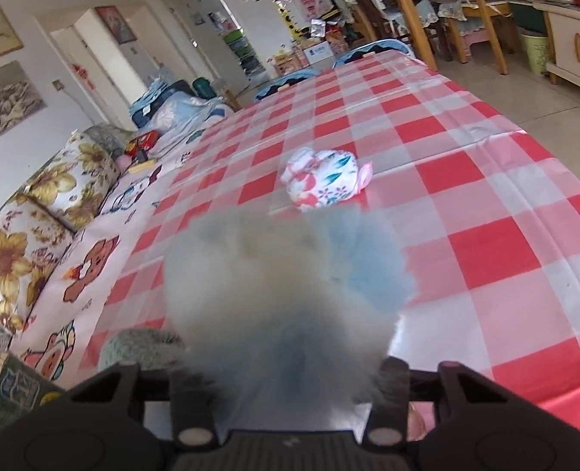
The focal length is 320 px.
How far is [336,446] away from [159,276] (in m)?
0.359

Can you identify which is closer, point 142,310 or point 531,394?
point 531,394

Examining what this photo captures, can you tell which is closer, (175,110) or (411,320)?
(411,320)

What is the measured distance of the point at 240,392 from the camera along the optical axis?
0.250 ft

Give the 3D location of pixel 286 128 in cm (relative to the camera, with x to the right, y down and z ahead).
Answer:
(-0.7, -18.5, 53.8)

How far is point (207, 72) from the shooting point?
3.739 metres

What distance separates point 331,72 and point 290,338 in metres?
0.792

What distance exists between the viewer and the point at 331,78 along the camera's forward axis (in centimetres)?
69.3

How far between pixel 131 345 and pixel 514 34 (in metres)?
2.247

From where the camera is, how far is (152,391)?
7.4 cm

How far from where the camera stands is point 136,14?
2704mm

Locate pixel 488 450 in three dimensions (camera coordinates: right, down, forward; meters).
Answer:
(0.039, 0.040, 0.043)

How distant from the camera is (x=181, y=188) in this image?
0.572 metres

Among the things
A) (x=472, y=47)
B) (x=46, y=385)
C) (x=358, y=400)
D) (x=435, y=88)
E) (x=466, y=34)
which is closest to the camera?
(x=358, y=400)

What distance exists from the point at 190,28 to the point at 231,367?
458.3 cm

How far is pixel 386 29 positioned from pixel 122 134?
172.8cm

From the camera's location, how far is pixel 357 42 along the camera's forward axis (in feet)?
10.935

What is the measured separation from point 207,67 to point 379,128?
13.506ft

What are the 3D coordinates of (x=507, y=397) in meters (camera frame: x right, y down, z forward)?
(0.056, 0.040, 0.060)

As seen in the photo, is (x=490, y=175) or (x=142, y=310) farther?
(x=142, y=310)

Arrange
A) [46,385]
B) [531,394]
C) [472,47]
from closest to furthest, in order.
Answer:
1. [531,394]
2. [46,385]
3. [472,47]

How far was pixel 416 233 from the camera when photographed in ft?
0.734

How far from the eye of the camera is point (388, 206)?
26.1 cm
